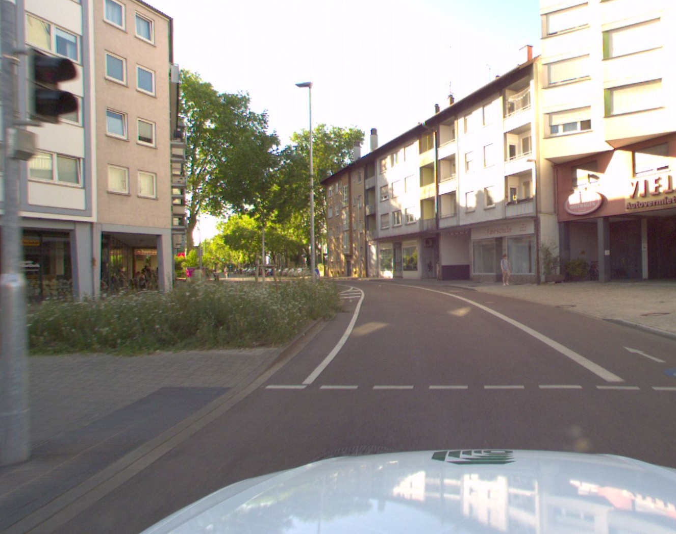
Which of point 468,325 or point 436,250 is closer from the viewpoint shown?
point 468,325

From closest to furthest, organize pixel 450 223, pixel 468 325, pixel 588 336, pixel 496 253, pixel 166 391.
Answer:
1. pixel 166 391
2. pixel 588 336
3. pixel 468 325
4. pixel 496 253
5. pixel 450 223

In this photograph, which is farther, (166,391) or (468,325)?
(468,325)

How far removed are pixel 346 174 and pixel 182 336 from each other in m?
51.2

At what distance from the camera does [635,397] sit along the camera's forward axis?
5.54m

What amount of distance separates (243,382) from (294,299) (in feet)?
19.6

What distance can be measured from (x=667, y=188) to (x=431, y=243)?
23.6 meters

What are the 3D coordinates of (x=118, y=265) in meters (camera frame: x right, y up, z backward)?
(-13.70, 0.09, -37.37)

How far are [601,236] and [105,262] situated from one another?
27232mm

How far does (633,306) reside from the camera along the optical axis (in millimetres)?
14402

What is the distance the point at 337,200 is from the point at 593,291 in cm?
4800

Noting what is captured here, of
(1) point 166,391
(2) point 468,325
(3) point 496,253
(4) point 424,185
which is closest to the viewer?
(1) point 166,391

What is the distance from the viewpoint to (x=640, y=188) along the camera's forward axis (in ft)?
69.7

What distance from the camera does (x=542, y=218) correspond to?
2665 centimetres

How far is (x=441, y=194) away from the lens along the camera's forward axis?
127ft

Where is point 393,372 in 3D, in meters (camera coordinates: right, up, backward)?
(0.90, -1.61, -7.68)

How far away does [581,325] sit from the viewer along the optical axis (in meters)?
12.0

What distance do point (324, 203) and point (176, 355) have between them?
232 ft

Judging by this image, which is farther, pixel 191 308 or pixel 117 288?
pixel 117 288

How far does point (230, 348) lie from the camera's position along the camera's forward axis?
913cm

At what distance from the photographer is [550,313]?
1463 centimetres

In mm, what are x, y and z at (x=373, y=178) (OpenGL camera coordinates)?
(3998, 9172, -52534)

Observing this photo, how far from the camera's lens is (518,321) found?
1285cm
